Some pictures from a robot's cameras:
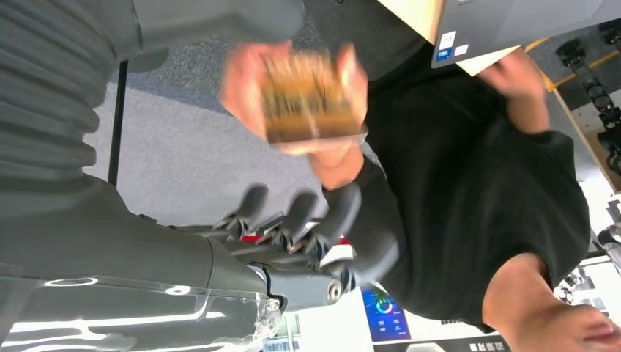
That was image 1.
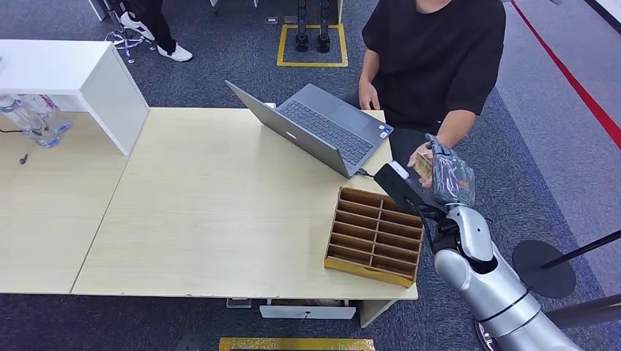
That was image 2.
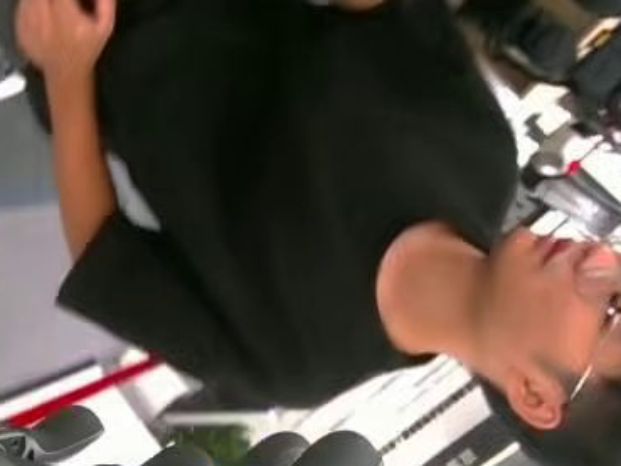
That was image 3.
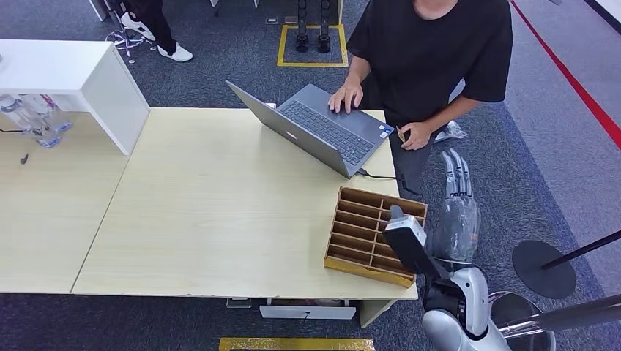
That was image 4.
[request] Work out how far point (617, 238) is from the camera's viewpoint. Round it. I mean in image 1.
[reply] 5 ft
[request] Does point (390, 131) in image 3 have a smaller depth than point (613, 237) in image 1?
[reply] yes
